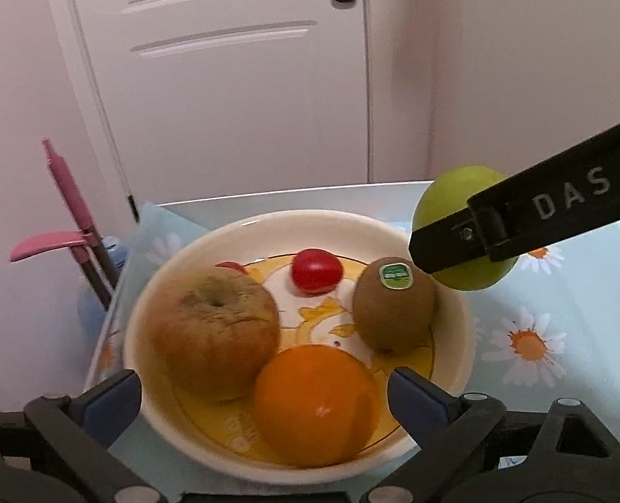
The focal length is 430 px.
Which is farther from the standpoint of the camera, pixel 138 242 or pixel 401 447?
pixel 138 242

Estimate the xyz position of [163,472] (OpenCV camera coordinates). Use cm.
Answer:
(-7.6, 11.7, 19.6)

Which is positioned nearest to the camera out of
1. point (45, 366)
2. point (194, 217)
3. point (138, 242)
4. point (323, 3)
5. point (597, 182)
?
point (597, 182)

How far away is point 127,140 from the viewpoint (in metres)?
1.169

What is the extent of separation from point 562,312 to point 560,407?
0.225m

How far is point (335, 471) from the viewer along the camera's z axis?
6.55 inches

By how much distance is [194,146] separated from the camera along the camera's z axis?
1213 mm

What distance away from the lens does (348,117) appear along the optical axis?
120.0cm

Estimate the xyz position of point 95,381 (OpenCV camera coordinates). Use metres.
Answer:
(-0.113, 0.069, 0.201)

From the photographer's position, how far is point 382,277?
24.6 centimetres

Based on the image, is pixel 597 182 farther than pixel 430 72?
No

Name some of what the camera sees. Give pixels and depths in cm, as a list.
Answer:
- daisy tablecloth [557,339]: 25.5 cm
- cherry tomato [316,270]: 28.0 cm
- white door [224,23]: 99.3 cm
- wrinkled brown apple [212,330]: 19.2 cm
- cream bowl [178,258]: 28.4 cm
- kiwi [393,304]: 23.5 cm

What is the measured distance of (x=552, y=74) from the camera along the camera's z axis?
57.7 centimetres

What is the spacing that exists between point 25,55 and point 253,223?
2.938 ft

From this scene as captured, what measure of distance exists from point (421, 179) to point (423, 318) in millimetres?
1195

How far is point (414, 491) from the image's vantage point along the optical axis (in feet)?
0.201

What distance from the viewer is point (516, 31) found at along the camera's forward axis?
0.650 metres

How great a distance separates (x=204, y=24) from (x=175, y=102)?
24.3 cm
